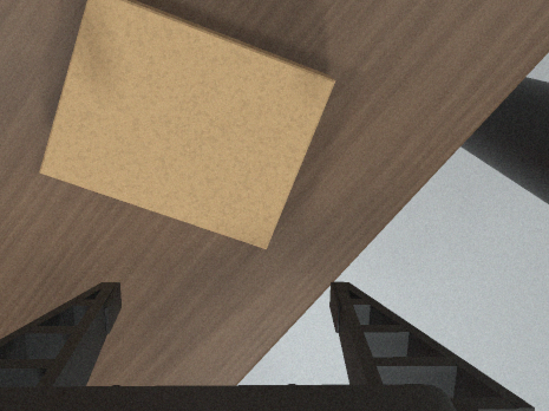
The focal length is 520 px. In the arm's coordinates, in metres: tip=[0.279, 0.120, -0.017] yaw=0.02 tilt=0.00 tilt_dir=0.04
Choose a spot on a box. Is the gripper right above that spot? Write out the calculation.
Box: at (182, 119)
Going straight down, the gripper lands at: (234, 219)
Gap right in the image ≈ -0.019 m
Gap up in the image ≈ 0.049 m
Image right, in the arm's axes = (cos(yaw), sin(yaw)) = (cos(0.02), sin(0.02)) = (1.000, 0.020)
Image up, in the arm's axes = (-sin(yaw), cos(yaw)) = (-0.020, 1.000)
Move = gap right × image right + gap up × image up = -0.019 × (1.000, 0.020) + 0.049 × (-0.020, 1.000) = (-0.020, 0.049) m
Goal = tip + move = (0.279, 0.120) + (-0.020, 0.049) = (0.259, 0.169) m
Distance to move = √((-0.020)² + 0.049²) = 0.053 m
Lined up (within 0.02 m)? 0.053 ≥ 0.02, so no
